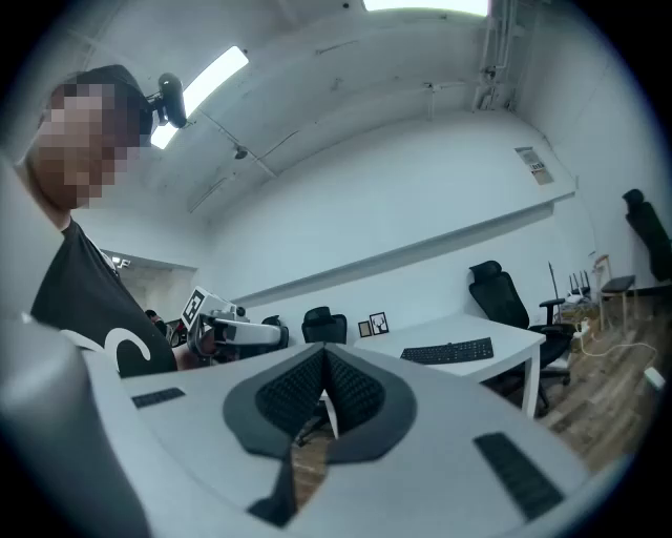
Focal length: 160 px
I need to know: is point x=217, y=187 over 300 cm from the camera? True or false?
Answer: False
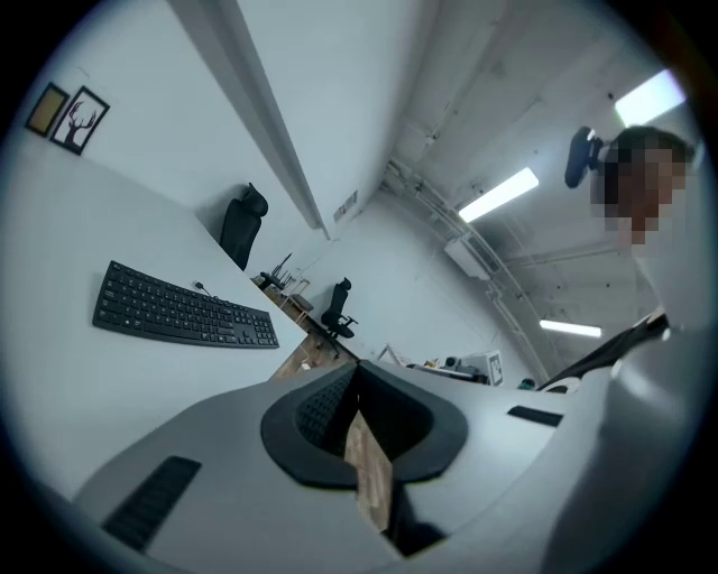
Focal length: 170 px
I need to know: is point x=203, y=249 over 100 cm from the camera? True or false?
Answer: False
